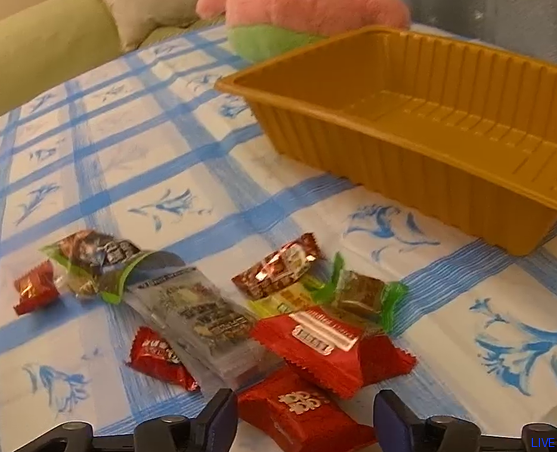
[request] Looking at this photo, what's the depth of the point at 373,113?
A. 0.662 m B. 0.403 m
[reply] B
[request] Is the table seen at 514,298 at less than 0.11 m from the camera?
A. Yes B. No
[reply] B
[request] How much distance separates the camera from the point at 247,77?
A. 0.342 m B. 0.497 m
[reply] A
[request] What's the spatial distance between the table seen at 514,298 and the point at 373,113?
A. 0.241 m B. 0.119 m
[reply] A
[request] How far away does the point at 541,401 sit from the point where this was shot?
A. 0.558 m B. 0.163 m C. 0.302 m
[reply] B
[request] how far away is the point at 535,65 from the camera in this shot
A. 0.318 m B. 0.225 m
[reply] A
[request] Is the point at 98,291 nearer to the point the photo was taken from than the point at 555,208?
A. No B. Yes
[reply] A
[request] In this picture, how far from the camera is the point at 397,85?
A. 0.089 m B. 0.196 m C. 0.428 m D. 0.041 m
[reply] C
